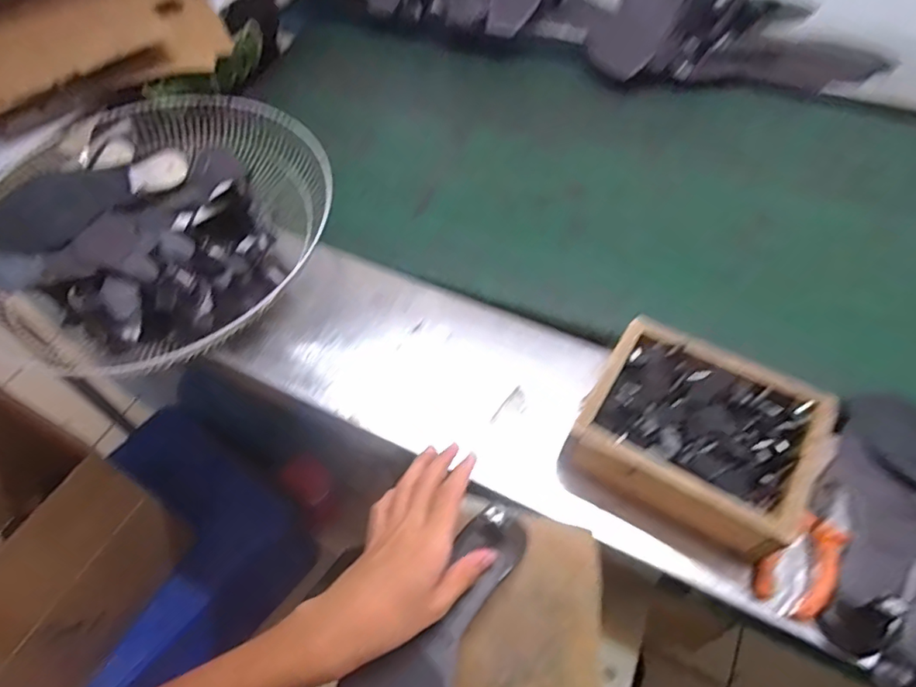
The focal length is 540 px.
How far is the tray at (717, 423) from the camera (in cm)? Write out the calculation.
Opposite edges: (588, 393), (812, 491)
Real size ~ 22.0 cm
Size in pixels = sqrt((812 - 588)**2 + (491 - 393)**2) = 244 px
Depth = focal length * real size / size in pixels = 540 * 22.0 / 244 = 48.7 cm
